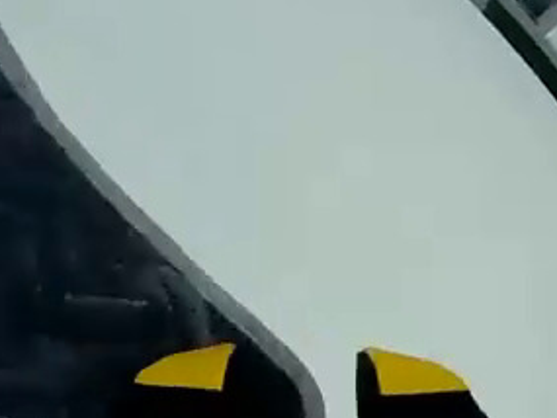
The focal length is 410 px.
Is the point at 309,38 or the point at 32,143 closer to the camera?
the point at 32,143

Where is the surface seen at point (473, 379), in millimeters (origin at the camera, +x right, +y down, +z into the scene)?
(112, 105, 209)

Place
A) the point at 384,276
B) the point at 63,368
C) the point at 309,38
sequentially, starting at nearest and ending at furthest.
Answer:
the point at 63,368
the point at 384,276
the point at 309,38

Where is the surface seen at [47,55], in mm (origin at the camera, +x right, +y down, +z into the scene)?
(-115, -71, 169)

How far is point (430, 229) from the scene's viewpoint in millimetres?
251

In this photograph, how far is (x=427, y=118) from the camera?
31.6 cm

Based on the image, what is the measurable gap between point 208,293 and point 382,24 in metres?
0.320

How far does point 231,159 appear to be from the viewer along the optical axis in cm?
19.9

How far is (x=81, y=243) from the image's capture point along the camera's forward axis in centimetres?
14.1

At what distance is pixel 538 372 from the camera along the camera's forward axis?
9.48 inches

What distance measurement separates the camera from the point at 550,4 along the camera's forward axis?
164.2 cm

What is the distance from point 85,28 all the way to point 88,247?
12.4cm

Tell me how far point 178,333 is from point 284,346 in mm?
50

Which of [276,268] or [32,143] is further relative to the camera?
[276,268]

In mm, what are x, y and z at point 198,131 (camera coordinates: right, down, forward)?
(-39, -37, 196)

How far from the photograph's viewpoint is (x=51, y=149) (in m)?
0.151

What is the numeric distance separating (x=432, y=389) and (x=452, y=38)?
48.6 centimetres

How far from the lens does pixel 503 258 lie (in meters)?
0.279

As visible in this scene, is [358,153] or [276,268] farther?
[358,153]

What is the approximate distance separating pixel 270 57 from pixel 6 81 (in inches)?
6.39

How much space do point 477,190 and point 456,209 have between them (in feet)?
0.156

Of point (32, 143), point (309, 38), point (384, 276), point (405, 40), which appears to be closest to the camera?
point (32, 143)

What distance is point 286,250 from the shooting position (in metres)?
0.191
